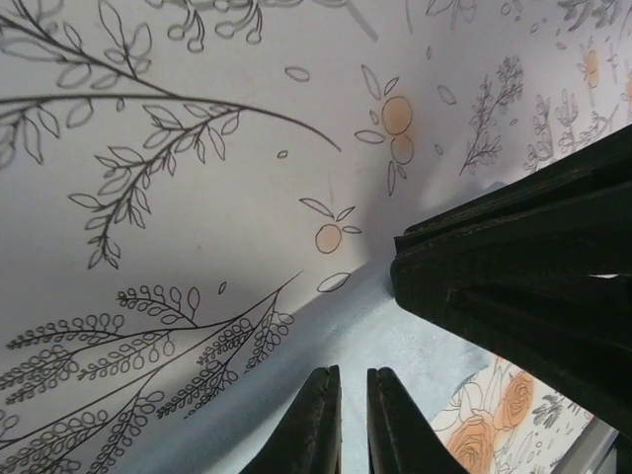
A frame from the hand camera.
Need depth of the spot at <492, 439> from the camera.
[a] 180 mm
[b] 112 mm
a
Taking depth into account, what's the distance between the spot at <492, 439> and the spot at <619, 398>?
[a] 106 mm
[b] 209 mm
a
What's the distance between the spot at <631, 339> and the spot at <409, 62>?
[a] 54 mm
[b] 18 mm
[c] 95 mm
[d] 31 mm
c
Would you say the spot at <409, 62> sits under 90 mm away from the camera?
[a] No
[b] Yes
a
depth of the spot at <350, 423>
[a] 268 mm
[b] 27 mm
[c] 59 mm
[d] 125 mm
d
What's the depth to the spot at <80, 358>?
[a] 135 mm
[b] 83 mm
b
Say the depth of the spot at <397, 360>.
[a] 135 mm
[b] 67 mm
[c] 34 mm
a
camera to the spot at <631, 339> distance pls
[a] 215 mm
[b] 466 mm
[c] 99 mm
c
